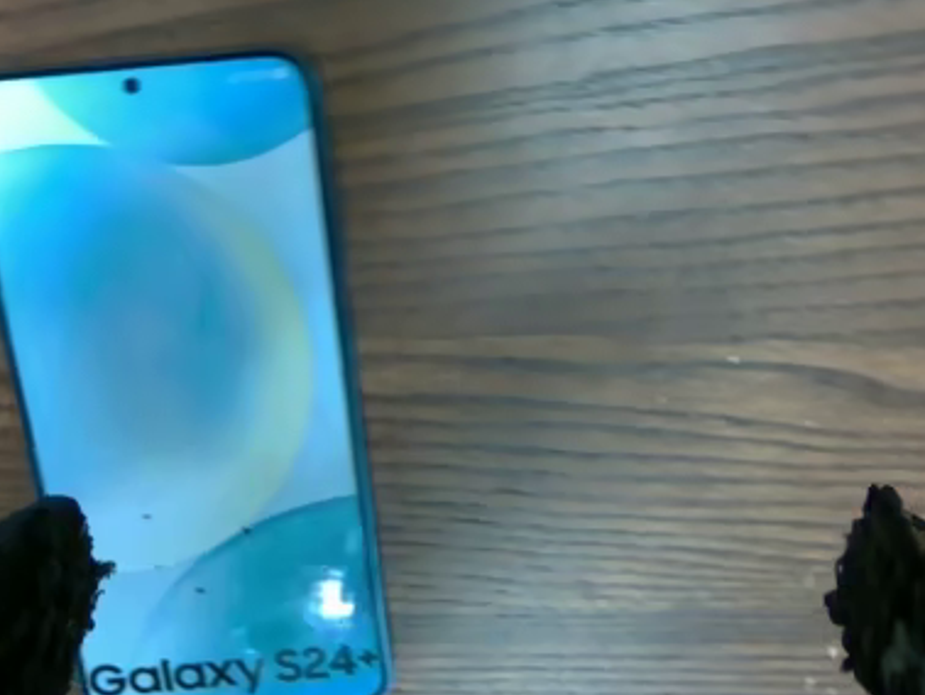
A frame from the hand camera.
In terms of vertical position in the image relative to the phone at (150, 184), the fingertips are further down.
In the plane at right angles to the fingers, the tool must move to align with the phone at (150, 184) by 6.9 centimetres left and 1.4 centimetres up.
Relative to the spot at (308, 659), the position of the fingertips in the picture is higher.
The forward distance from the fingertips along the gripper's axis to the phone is 8.6 centimetres.
